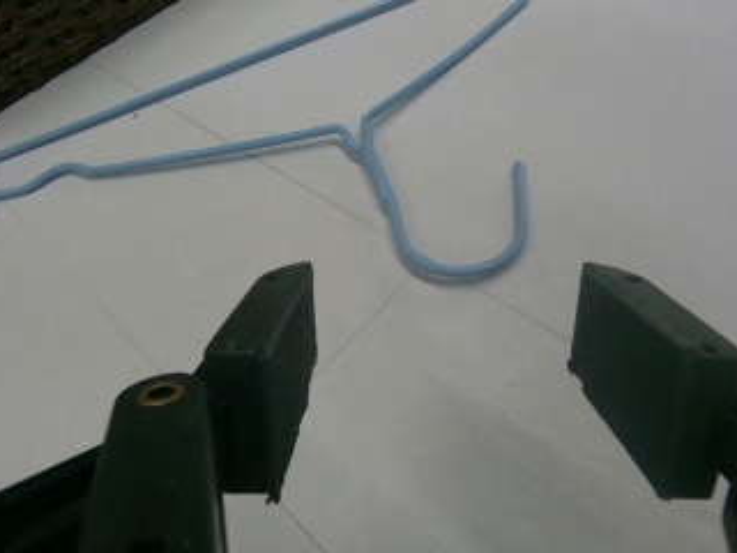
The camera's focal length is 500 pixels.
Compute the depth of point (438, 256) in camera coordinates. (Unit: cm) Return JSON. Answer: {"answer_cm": 18.2}
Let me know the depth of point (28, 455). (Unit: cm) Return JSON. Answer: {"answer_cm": 17.1}
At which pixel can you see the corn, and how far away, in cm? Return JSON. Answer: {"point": null, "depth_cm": null}
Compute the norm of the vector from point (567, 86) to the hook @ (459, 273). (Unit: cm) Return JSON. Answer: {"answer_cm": 11.4}
